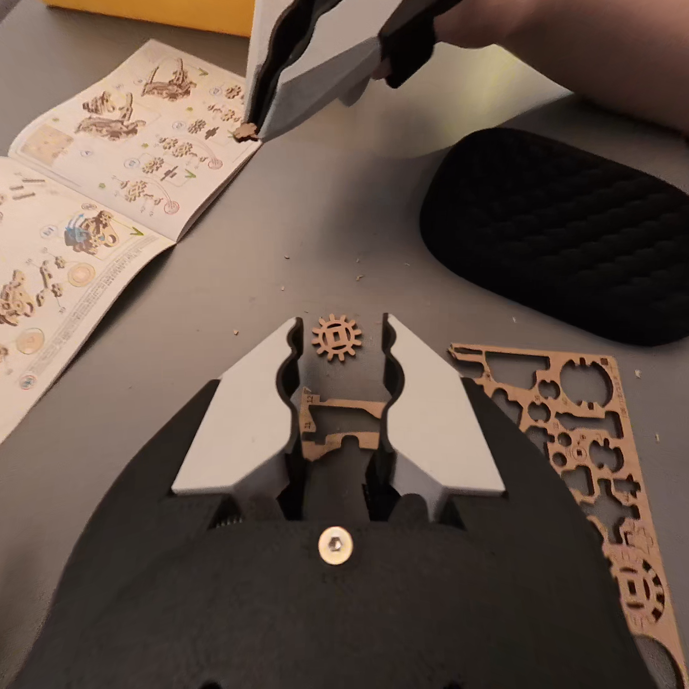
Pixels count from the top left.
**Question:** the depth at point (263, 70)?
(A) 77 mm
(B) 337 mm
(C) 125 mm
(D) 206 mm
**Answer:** (C) 125 mm

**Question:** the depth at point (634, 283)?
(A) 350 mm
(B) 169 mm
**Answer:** (B) 169 mm

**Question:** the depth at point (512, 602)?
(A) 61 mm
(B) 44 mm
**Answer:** (B) 44 mm

